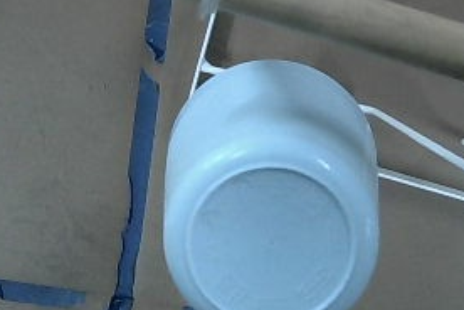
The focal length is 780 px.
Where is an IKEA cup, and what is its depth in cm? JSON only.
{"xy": [271, 221], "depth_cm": 20.1}
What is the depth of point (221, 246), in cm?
20.2
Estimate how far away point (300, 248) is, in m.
0.203
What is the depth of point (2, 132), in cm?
35.9
